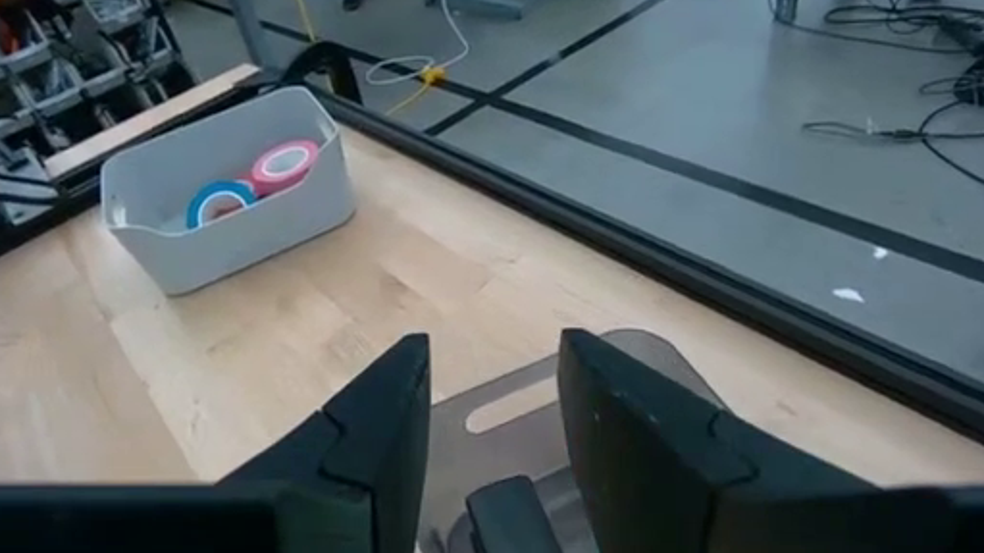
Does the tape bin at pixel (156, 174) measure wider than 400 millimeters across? No.
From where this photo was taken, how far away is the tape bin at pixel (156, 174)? 57.3 centimeters.
